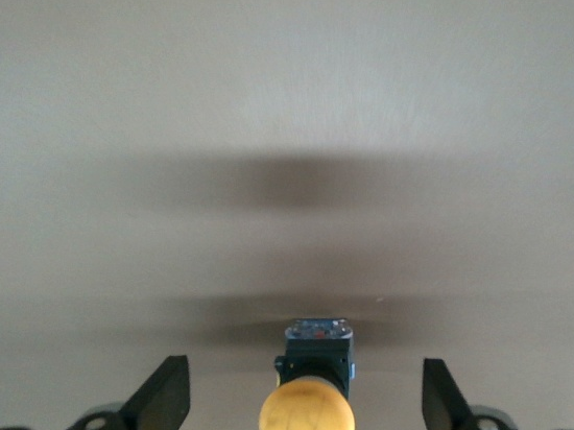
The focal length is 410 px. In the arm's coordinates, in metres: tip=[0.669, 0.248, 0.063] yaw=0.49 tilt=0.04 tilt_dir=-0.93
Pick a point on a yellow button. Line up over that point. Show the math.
Yellow button: at (308, 419)
Spot straight below the gripper: (310, 369)
Gap right in the image ~ -0.001 m
Gap up in the image ~ -0.013 m
Image right, in the arm's axes = (cos(yaw), sin(yaw)) = (cos(0.49), sin(0.49)) = (0.882, 0.471)
Image up, in the arm's axes = (-sin(yaw), cos(yaw)) = (-0.471, 0.882)
Move = gap right * image right + gap up * image up = -0.001 * (0.882, 0.471) + (-0.013) * (-0.471, 0.882) = (0.005, -0.012) m
Goal = tip + move = (0.669, 0.248) + (0.005, -0.012) = (0.674, 0.236) m
Distance to move = sqrt(0.005**2 + (-0.012)**2) = 0.013 m
Lined up before the move (within 0.02 m)? 0.013 < 0.02, so yes
